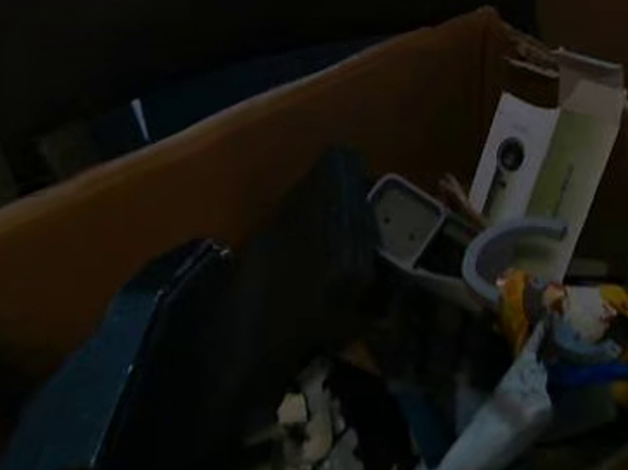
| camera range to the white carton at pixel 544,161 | 479 millimetres |
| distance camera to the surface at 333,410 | 451 millimetres |
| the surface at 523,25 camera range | 536 millimetres |
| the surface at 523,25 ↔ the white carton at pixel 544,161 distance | 129 millimetres |
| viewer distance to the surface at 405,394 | 440 millimetres |
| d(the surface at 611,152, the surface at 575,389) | 181 millimetres |
